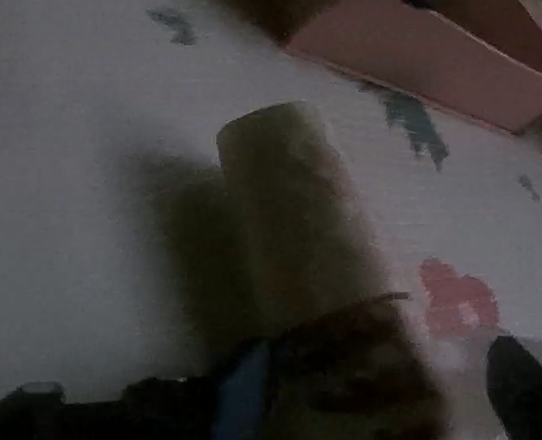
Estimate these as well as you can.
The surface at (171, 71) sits 242 mm from the camera.
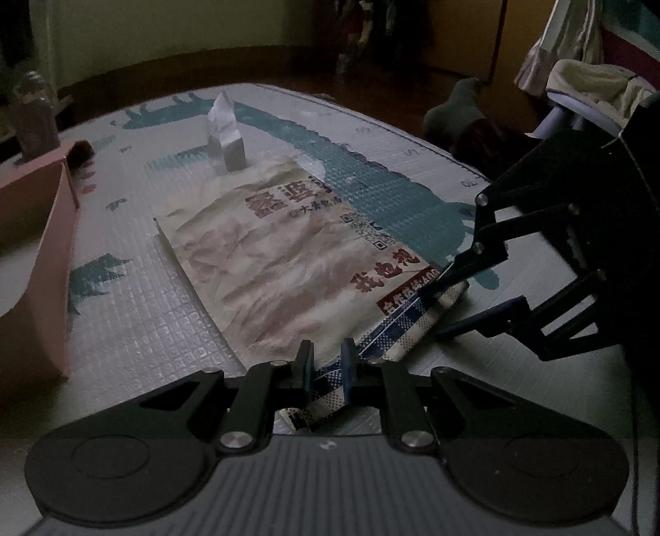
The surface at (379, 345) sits 177 mm from the camera.
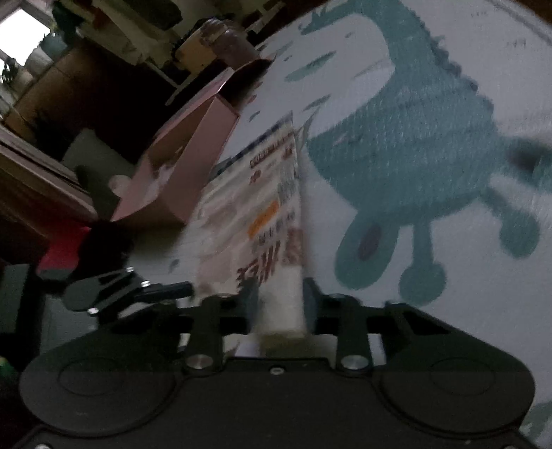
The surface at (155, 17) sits 760 mm from the camera.
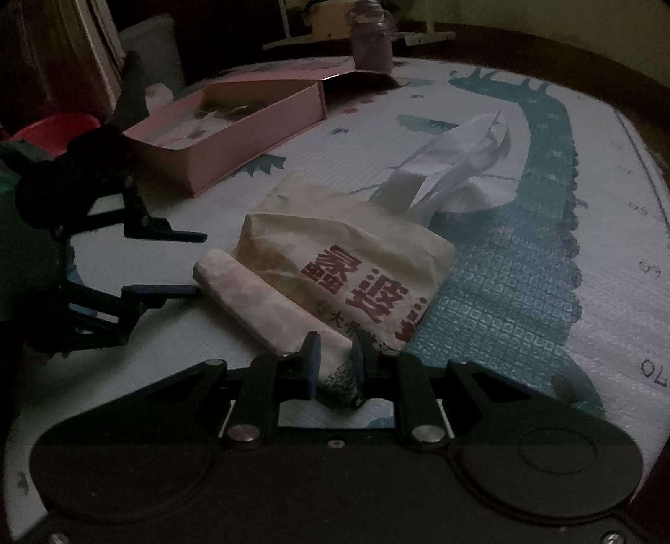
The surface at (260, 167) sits 353 mm from the camera.
